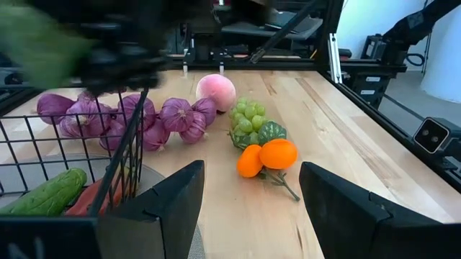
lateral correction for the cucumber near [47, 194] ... Left
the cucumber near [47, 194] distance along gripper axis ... 8.2 centimetres
